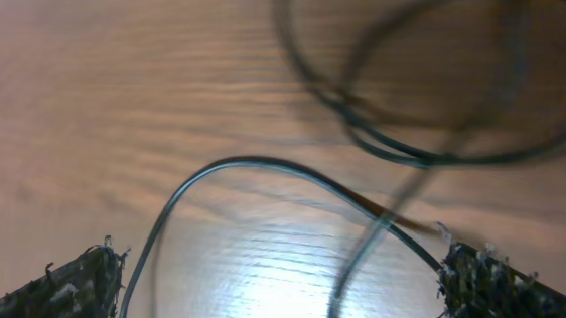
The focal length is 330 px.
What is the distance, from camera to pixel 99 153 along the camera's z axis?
0.772 ft

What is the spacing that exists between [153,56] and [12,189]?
0.165m

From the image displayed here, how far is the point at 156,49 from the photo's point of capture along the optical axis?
223mm

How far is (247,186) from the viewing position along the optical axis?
207 mm

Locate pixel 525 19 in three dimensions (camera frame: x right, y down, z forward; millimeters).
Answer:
(124, -72, 169)

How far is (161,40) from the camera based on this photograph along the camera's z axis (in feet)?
0.728

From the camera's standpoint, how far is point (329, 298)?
19.5cm

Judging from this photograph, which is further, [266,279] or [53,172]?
[53,172]

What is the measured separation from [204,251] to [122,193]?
75 mm

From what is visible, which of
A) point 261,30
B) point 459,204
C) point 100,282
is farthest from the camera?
point 261,30

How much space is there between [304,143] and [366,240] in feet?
0.218

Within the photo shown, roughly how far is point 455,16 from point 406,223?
0.116 metres

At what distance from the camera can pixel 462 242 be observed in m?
0.177

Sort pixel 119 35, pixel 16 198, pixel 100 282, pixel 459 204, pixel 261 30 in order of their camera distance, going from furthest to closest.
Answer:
pixel 16 198 > pixel 119 35 > pixel 261 30 > pixel 459 204 > pixel 100 282

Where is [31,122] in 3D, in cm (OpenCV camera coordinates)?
(-20.0, -2.9, 25.1)

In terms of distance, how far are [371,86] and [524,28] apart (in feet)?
0.262

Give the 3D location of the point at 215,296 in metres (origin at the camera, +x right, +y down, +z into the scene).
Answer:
(-0.045, 0.090, 0.213)

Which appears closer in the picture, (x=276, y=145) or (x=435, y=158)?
(x=435, y=158)

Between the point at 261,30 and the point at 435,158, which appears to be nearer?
the point at 435,158

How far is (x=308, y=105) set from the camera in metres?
0.197

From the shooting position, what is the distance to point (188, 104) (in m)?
0.217

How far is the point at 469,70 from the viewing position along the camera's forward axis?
6.93 inches
